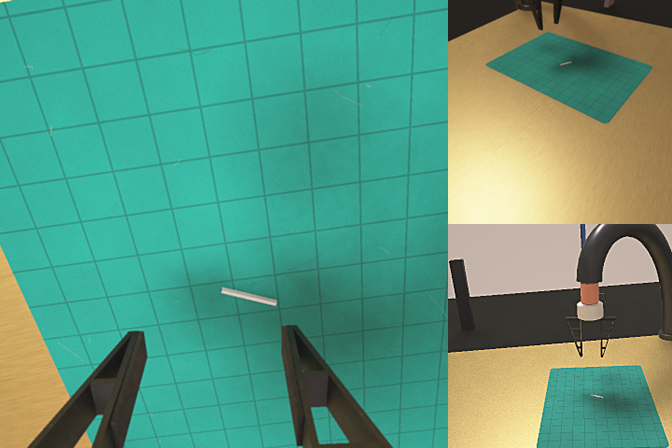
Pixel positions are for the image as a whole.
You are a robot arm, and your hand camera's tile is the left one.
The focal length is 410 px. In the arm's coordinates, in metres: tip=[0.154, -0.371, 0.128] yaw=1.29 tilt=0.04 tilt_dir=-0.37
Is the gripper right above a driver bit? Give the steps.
Driver bit: pixel (248, 296)
Spot straight below the gripper: (220, 225)
Error right in the picture ≈ 0.016 m
Error up in the picture ≈ -0.047 m
Picture right, in the arm's axes = (cos(yaw), sin(yaw)) = (cos(1.29), sin(1.29)) = (0.277, 0.961)
Picture up, in the arm's axes = (-sin(yaw), cos(yaw)) = (-0.961, 0.277)
Move = error right × picture right + error up × picture up = 0.016 × (0.277, 0.961) + (-0.047) × (-0.961, 0.277) = (0.050, 0.002) m
Target = tip + move = (0.154, -0.371) + (0.050, 0.002) = (0.204, -0.369) m
Distance to move = √(0.050² + 0.002²) = 0.050 m
Lined up (within 0.02 m)? 0.050 ≥ 0.02, so no
